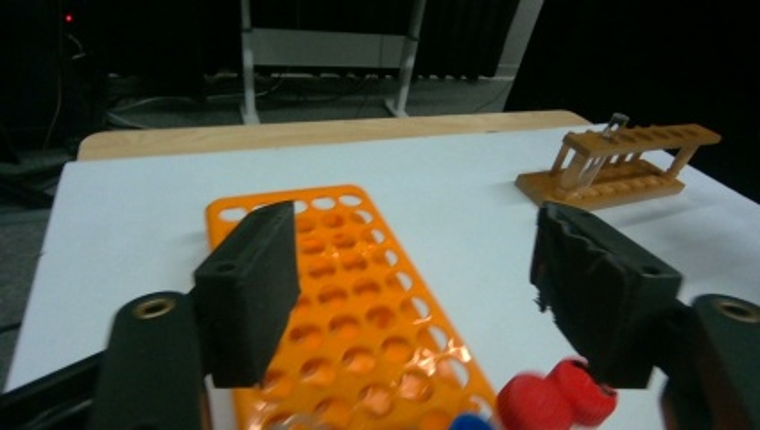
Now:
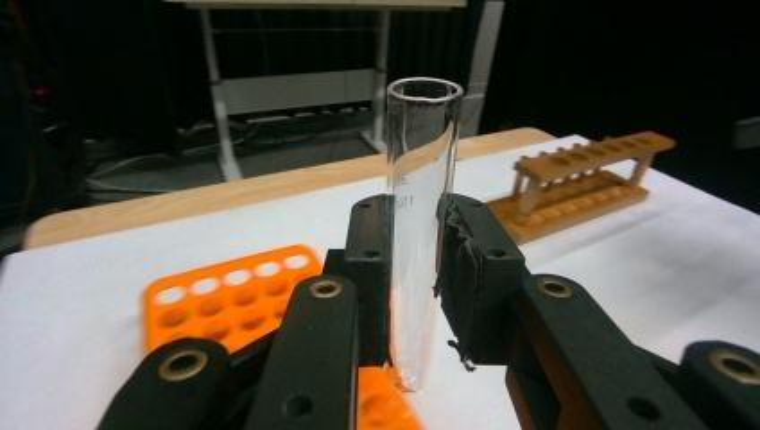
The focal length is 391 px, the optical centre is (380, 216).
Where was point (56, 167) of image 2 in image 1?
[82, 96]
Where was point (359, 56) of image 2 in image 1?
[392, 23]
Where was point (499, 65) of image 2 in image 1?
[535, 47]
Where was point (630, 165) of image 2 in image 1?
[667, 157]
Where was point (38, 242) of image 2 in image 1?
[90, 156]
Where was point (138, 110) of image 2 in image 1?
[166, 48]
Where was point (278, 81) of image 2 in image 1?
[309, 37]
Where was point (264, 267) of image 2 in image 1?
[320, 201]
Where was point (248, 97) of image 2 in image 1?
[276, 49]
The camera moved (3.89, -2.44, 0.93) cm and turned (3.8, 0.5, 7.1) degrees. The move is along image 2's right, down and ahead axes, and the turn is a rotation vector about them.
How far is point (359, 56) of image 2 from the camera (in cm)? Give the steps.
Same point in image 1: (392, 23)
Lens distortion: small
Corrected for the turn = (392, 23) rotated by (-3.8, -0.5, -7.1) degrees = (367, 54)
Parallax in x = 367 - 359 = 8 px, too small to triangulate
Estimated depth ≈ 206.8 cm
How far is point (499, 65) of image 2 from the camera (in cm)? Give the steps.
Same point in image 1: (535, 47)
Lens distortion: small
Corrected for the turn = (535, 47) rotated by (-3.8, -0.5, -7.1) degrees = (507, 60)
Parallax in x = 507 - 499 = 8 px, too small to triangulate
Estimated depth ≈ 156.6 cm
